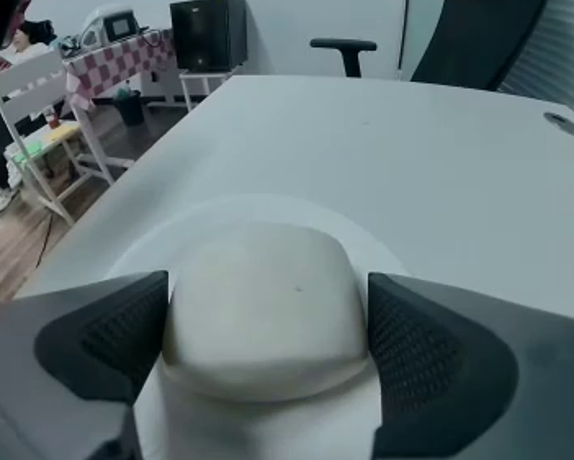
<question>Which lies at the greater depth: the round white plate at <187, 239> or the point at <332, 162>?</question>
<answer>the point at <332, 162></answer>
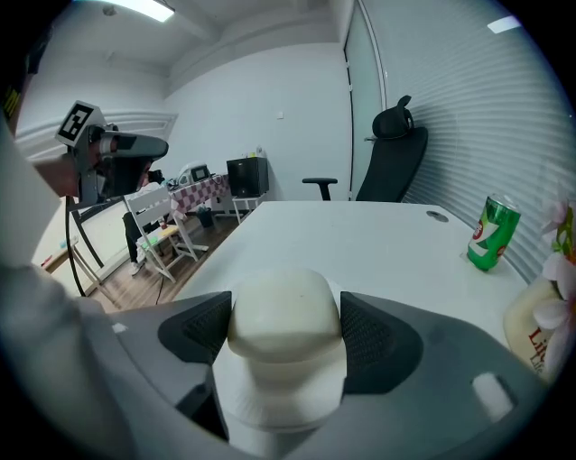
<question>Which lies at the greater depth: the point at <288, 130> or the pale bun at <284, 313>?</question>
<answer>the point at <288, 130></answer>
